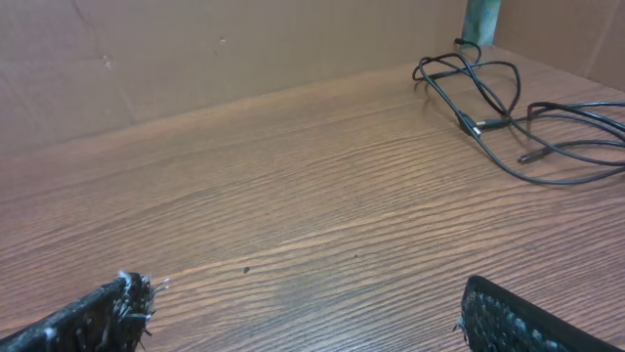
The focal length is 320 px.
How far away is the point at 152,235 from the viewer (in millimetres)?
348

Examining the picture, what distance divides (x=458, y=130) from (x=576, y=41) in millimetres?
282

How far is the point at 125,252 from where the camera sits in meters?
0.332

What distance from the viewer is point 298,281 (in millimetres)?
280

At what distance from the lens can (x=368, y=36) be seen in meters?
0.608

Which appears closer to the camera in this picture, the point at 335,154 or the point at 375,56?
the point at 335,154

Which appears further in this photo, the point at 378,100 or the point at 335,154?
the point at 378,100

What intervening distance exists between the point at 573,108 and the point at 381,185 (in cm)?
27.8

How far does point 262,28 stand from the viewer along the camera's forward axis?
55.2 cm

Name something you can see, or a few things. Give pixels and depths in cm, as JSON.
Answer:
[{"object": "green post", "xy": [480, 18], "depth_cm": 64.9}]

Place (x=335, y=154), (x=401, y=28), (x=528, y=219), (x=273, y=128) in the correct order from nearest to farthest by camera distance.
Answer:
(x=528, y=219) < (x=335, y=154) < (x=273, y=128) < (x=401, y=28)

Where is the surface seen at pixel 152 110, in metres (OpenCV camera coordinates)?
(-0.289, -0.119, 0.581)

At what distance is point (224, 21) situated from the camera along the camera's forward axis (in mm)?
531

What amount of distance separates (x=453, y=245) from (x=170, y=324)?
0.255m

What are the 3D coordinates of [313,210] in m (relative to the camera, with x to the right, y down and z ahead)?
(0.005, 0.039, 0.346)

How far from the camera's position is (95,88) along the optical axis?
53.8cm

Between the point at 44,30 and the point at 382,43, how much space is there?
566 millimetres

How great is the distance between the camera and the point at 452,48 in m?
0.666
